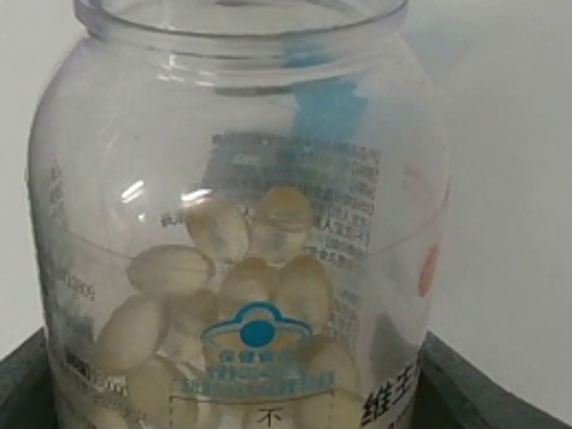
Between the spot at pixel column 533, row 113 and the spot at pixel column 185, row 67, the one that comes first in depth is the spot at pixel column 185, row 67.
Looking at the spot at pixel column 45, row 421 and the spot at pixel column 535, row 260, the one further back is the spot at pixel column 535, row 260.
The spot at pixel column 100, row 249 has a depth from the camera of 9.1 centimetres.
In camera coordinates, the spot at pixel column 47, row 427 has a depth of 11.2 centimetres.
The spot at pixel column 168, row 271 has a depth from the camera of 9.0 centimetres.
